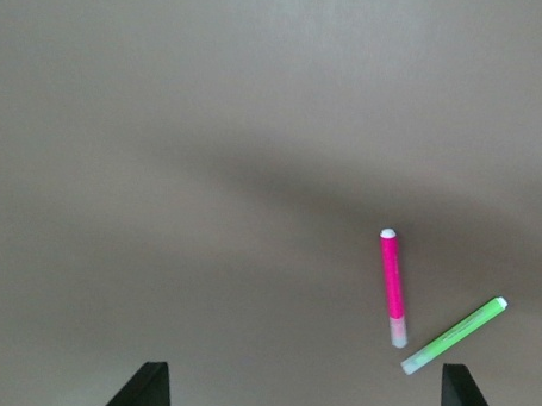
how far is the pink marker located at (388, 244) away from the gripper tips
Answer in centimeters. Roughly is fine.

Approx. 31 cm

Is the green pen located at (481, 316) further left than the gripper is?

Nope

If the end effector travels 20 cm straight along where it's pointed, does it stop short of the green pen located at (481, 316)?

Yep

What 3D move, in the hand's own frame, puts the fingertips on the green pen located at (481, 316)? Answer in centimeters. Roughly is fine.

16 cm to the right; 9 cm down; 32 cm forward

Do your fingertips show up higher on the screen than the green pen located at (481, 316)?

Nope

